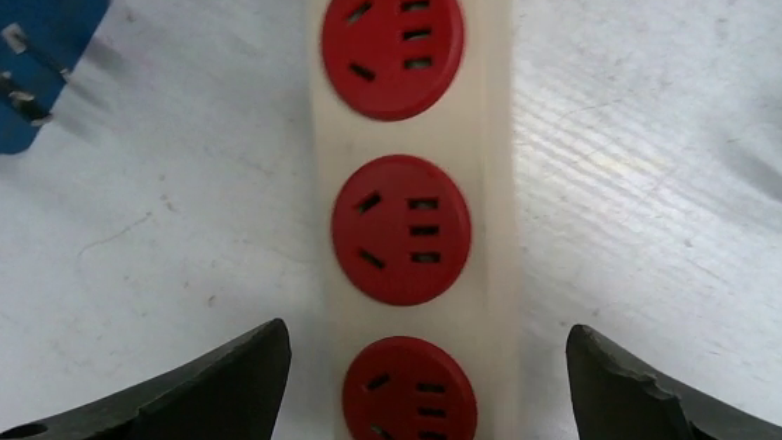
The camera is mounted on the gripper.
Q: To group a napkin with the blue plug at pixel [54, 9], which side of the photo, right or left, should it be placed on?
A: left
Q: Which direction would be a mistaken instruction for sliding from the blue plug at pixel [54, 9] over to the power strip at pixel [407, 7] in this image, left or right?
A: left
